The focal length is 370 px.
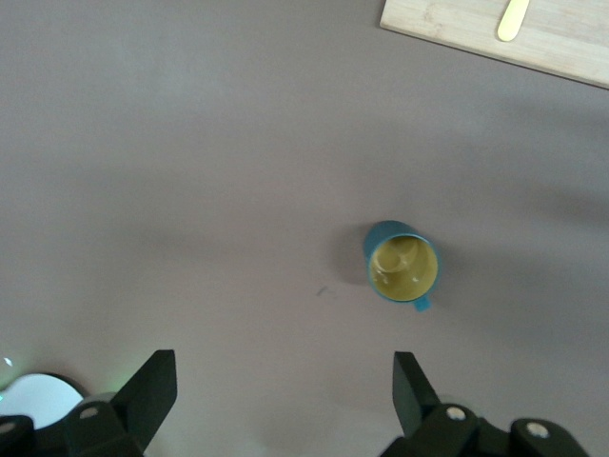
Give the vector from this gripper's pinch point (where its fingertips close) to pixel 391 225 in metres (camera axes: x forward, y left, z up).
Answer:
(0.310, -0.118, 0.072)

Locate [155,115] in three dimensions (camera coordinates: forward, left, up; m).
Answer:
(0.494, 0.205, 0.157)

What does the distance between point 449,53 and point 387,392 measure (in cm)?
48.1

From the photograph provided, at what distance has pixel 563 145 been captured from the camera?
466mm

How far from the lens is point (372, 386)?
56.0cm

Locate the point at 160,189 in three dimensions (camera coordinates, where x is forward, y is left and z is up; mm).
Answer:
(516, 207, 60)

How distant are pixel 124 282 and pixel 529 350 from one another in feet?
1.986

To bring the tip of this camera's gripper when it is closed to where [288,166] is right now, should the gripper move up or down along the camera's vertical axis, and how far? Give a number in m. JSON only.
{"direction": "up", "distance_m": 0.152}

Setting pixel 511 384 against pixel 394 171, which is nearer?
pixel 394 171

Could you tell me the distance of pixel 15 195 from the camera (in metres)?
0.533

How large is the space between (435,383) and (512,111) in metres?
0.395

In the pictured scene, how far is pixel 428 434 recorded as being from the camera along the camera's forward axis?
9.4cm

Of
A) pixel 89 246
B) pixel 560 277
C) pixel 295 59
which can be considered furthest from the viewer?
pixel 89 246

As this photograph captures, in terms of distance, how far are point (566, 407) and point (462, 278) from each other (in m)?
0.260

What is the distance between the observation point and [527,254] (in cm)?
50.0

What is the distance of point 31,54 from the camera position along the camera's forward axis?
1.600 feet

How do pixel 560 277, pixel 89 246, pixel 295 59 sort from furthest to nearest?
pixel 89 246
pixel 560 277
pixel 295 59

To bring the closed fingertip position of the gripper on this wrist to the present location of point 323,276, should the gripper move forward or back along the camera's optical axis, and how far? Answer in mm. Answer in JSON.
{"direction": "forward", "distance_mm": 363}

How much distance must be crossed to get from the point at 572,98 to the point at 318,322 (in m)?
0.441

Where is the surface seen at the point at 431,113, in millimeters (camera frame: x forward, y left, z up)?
(469, -158, 152)

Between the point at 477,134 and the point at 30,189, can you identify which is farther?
the point at 30,189

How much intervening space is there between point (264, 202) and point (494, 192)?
308 millimetres

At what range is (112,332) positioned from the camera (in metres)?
0.572

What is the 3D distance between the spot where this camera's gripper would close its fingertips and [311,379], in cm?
43.3

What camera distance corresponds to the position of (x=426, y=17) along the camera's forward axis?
0.431 m

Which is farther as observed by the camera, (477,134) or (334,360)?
(334,360)

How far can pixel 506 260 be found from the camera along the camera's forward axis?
1.653 ft
